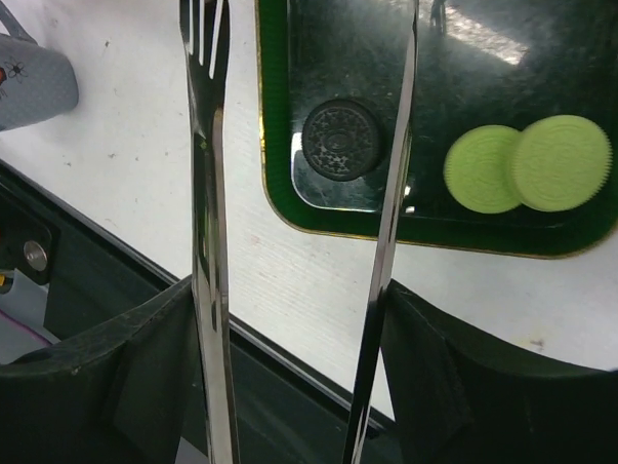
Measured along the approach axis, the fingertips are short of the grey cup by 0.160 metres.
The grey cup is positioned to the gripper's left.
Straight-line range from the fingertips to the dark green tray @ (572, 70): 0.163 metres.
